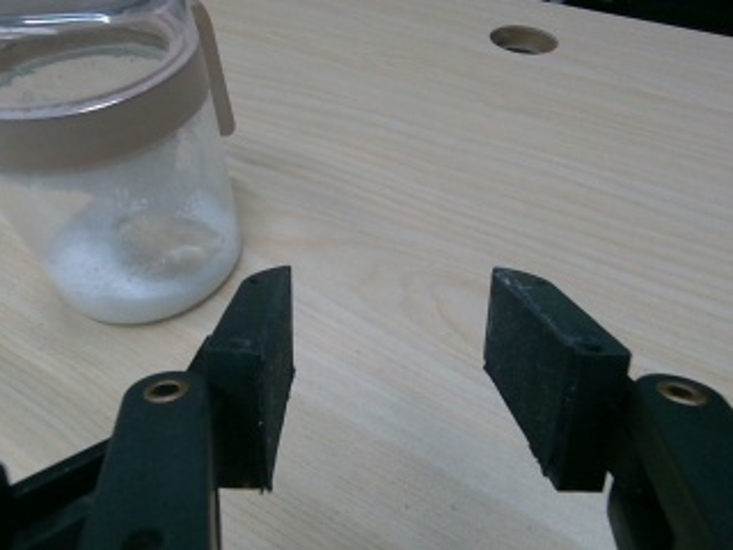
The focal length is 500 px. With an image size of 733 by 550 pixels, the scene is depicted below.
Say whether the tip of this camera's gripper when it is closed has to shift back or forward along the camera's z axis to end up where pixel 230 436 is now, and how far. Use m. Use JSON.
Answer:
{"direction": "back", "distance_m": 0.040}

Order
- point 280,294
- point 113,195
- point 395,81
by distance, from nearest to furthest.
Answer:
point 280,294, point 113,195, point 395,81

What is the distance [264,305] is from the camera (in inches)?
3.30

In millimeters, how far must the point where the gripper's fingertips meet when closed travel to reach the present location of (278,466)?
79

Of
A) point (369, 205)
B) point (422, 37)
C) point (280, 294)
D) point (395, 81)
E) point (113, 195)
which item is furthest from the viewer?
point (422, 37)

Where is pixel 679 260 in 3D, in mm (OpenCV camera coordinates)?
(139, -7, 226)

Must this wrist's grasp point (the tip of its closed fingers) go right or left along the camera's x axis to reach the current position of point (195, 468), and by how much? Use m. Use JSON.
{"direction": "left", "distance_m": 0.023}

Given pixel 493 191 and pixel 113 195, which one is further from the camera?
pixel 493 191

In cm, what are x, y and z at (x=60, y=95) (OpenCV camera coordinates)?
(-8.5, -5.0, 13.4)

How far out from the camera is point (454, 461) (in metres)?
0.162

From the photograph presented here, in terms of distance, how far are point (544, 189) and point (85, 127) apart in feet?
0.681

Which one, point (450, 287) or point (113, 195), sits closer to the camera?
point (113, 195)

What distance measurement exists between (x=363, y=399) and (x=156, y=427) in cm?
12.1

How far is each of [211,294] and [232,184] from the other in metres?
0.072

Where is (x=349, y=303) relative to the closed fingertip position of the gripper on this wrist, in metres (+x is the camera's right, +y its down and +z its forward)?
(-0.012, 0.005, 0.091)

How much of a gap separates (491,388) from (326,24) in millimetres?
321

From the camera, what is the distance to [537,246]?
22.9 centimetres

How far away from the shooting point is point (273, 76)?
0.326m

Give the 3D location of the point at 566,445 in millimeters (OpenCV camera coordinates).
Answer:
(30, 25, 75)

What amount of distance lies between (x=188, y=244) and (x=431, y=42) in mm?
269

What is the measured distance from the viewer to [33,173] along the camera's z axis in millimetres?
142

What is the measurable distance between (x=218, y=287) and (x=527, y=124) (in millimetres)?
203

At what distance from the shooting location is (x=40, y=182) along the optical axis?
0.473 feet

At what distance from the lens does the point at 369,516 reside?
0.150 m

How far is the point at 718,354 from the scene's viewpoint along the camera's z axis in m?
0.193

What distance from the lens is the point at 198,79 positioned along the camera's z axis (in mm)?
159
